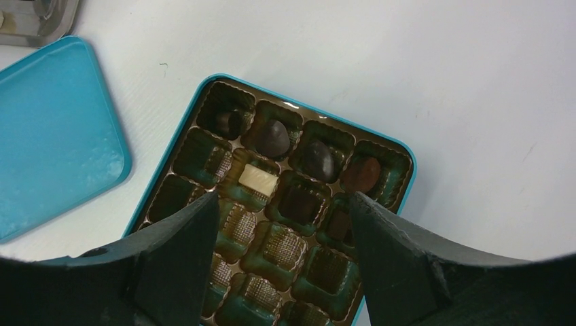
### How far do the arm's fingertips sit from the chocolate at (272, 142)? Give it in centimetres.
The gap is 9.3 cm.

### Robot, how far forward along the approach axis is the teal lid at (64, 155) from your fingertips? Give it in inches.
I'd say 4.8 in.

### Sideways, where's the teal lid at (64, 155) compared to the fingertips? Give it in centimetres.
Roughly 23.5 cm left for the teal lid at (64, 155).

